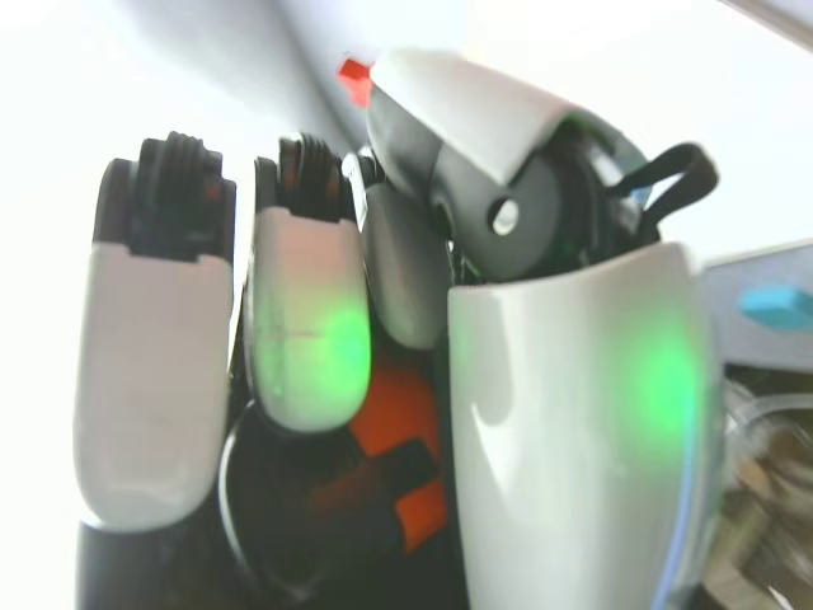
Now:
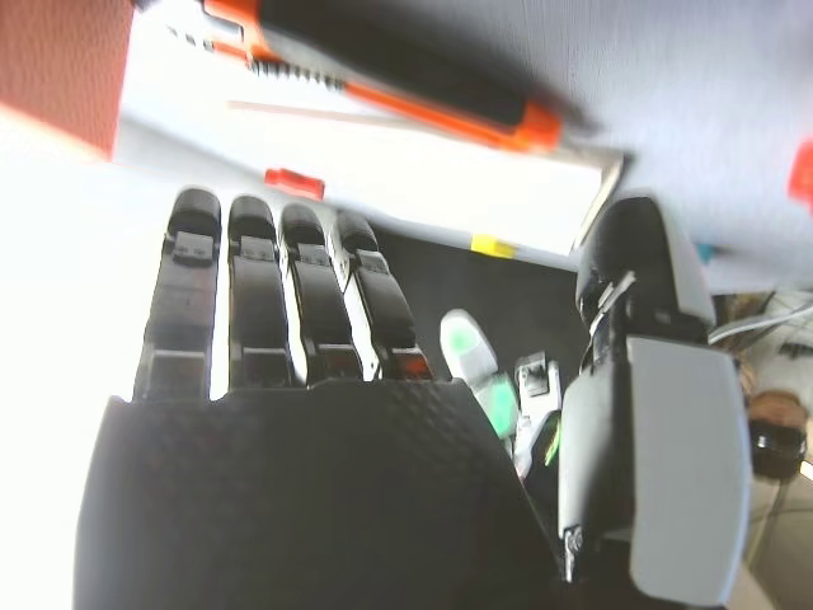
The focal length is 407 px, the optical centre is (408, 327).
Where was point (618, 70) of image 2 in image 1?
out of view
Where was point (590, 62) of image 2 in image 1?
out of view
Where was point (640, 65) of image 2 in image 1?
out of view
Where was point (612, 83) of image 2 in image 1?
out of view
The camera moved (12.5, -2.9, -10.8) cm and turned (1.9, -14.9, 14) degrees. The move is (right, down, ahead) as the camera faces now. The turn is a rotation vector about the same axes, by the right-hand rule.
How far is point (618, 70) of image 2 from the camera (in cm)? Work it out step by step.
Same point in image 1: out of view, so can't triangulate
Depth by eye ≈ 12.6 cm
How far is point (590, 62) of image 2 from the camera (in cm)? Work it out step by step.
Same point in image 1: out of view, so can't triangulate
Depth by eye ≈ 12.6 cm
